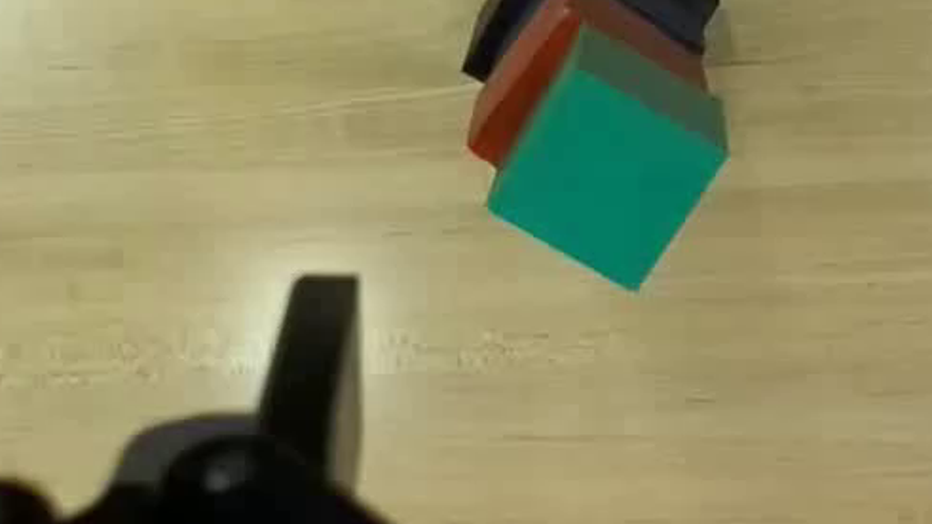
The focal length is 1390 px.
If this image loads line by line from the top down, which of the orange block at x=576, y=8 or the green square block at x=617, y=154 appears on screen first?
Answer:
the orange block
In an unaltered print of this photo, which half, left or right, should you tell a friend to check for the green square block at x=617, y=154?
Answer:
right
